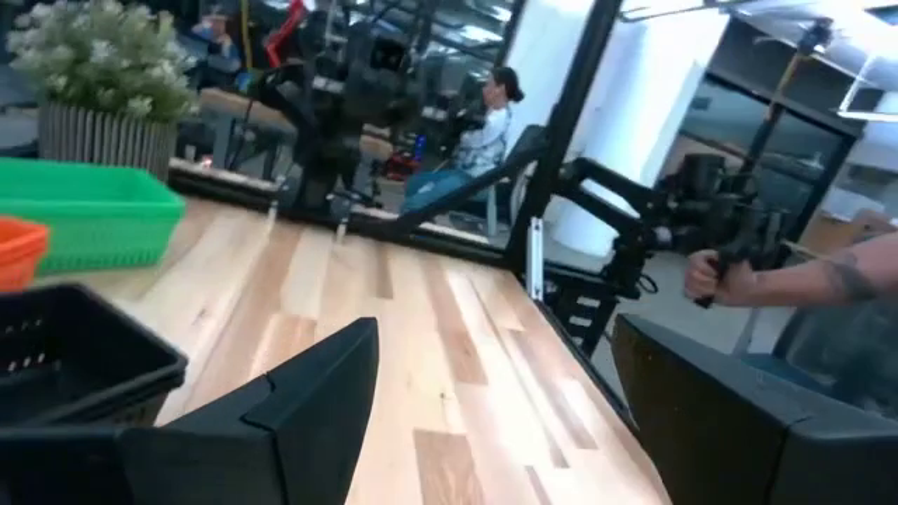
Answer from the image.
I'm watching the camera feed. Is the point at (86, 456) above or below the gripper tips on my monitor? Below.
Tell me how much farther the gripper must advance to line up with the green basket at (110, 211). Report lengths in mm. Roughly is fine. 297 millimetres.
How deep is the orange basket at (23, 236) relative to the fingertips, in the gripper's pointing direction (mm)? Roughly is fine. 204 millimetres.
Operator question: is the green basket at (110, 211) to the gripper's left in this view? Yes.
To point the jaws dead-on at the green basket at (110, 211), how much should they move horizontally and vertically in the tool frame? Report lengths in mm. Left by 320 millimetres, then down by 44 millimetres.
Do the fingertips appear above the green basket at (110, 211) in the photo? No.
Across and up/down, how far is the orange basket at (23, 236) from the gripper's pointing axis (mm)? Left by 313 millimetres, then down by 39 millimetres.
